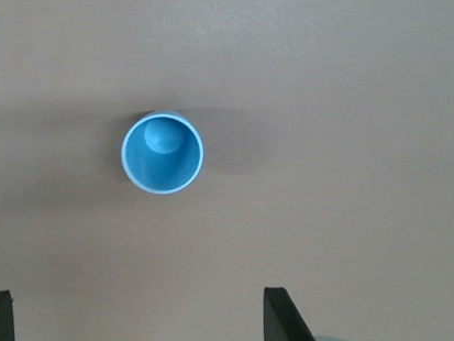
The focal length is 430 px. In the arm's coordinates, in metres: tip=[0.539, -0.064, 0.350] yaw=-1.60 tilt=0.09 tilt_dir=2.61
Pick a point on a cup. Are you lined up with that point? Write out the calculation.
Cup: at (162, 145)
Where the gripper would land: (166, 137)
Error right in the image ≈ -0.005 m
Error up in the image ≈ -0.010 m
Image right, in the arm's axes = (cos(yaw), sin(yaw)) = (cos(-1.60), sin(-1.60)) = (-0.029, -1.000)
Image up, in the arm's axes = (-sin(yaw), cos(yaw)) = (1.000, -0.029)
Move = error right × image right + error up × image up = -0.005 × (-0.029, -1.000) + (-0.010) × (1.000, -0.029) = (-0.010, 0.005) m
Goal = tip + move = (0.539, -0.064) + (-0.010, 0.005) = (0.529, -0.059) m
Distance to move = √((-0.010)² + 0.005²) = 0.011 m
Lined up (within 0.02 m)? 0.011 < 0.02, so yes
